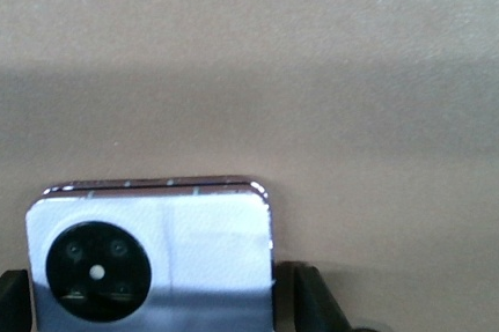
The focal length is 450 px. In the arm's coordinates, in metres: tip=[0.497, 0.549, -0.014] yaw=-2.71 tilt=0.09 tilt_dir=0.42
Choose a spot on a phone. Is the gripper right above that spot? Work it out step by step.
Phone: at (152, 270)
Spot straight below the gripper: (163, 275)
Offset right in the picture ≈ 0.002 m
Offset up in the picture ≈ 0.018 m
Picture right, in the arm's axes = (cos(yaw), sin(yaw)) = (cos(-2.71), sin(-2.71)) = (-0.908, -0.418)
Picture up, in the arm's axes = (-sin(yaw), cos(yaw)) = (0.418, -0.908)
Move = offset right × picture right + offset up × picture up = 0.002 × (-0.908, -0.418) + 0.018 × (0.418, -0.908) = (0.006, -0.017) m
Target = tip + move = (0.497, 0.549) + (0.006, -0.017) = (0.503, 0.532) m
Distance to move = √(0.006² + (-0.017)²) = 0.018 m
Lined up (within 0.02 m)? 0.018 < 0.02, so yes
